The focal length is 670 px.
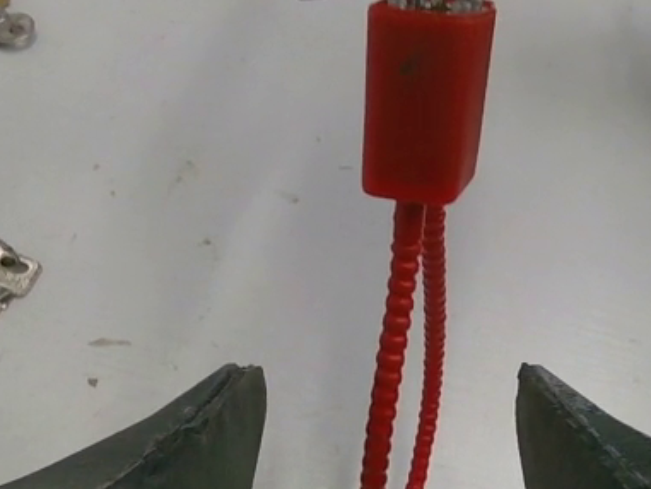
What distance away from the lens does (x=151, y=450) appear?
95 millimetres

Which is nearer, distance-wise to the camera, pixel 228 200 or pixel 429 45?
pixel 429 45

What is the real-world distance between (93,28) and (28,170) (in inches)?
3.59

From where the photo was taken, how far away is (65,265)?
0.919 ft

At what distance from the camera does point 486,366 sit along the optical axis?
0.861ft

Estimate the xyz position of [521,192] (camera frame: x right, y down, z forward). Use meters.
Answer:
(0.093, -0.024, 0.311)

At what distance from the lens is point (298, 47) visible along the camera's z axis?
355 millimetres

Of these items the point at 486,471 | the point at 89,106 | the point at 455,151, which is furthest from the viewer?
the point at 89,106

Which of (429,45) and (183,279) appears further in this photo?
(183,279)

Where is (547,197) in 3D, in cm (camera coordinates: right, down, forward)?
(10.5, -2.2, 31.1)

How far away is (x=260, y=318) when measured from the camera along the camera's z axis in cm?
27.0

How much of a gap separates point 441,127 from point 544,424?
5.6 centimetres

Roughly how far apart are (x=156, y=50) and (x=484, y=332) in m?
0.213

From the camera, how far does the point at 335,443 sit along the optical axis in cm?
24.4

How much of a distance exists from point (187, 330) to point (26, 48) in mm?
174

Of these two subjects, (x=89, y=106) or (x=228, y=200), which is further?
(x=89, y=106)

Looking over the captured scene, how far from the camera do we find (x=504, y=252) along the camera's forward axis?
293 millimetres

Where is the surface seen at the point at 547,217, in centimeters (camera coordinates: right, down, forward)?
(10.3, -1.2, 30.4)

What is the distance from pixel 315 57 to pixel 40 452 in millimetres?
224

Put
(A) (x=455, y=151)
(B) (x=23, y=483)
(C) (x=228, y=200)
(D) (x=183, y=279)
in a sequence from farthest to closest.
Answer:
(C) (x=228, y=200) > (D) (x=183, y=279) > (A) (x=455, y=151) > (B) (x=23, y=483)

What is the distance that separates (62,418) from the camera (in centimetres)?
24.6

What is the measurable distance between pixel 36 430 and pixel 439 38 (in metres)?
0.210

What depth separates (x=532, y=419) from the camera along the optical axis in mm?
126
